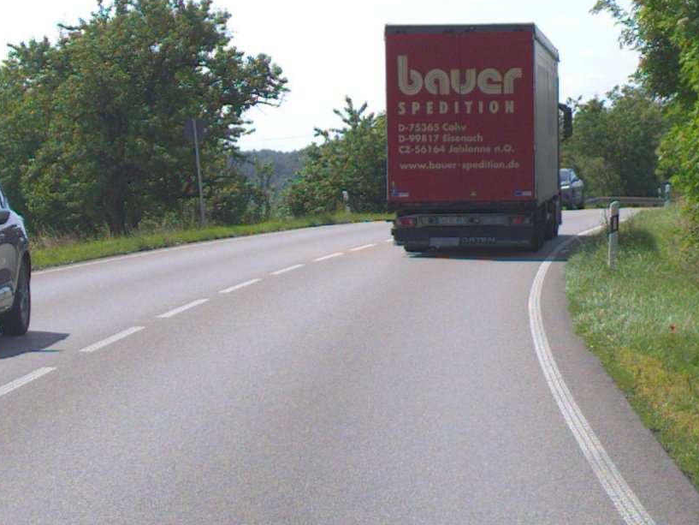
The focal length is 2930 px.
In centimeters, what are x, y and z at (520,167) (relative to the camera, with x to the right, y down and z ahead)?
(285, -157, 4896)

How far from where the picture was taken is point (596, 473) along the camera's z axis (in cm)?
1463

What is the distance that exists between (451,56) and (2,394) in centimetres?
3037

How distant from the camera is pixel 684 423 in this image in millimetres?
17444

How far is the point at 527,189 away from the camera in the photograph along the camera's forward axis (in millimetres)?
48977

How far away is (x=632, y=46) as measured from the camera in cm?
4879

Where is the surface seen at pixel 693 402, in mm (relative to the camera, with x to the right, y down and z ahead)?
(2175, 874, 18561)

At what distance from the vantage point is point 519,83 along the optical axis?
160ft

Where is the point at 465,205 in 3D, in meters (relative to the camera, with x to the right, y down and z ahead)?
(2.09, -1.01, 52.55)

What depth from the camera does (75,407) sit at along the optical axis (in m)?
18.5

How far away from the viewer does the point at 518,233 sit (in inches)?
1932

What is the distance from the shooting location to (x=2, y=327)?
25.4 meters

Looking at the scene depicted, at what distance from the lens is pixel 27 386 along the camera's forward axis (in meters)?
20.1
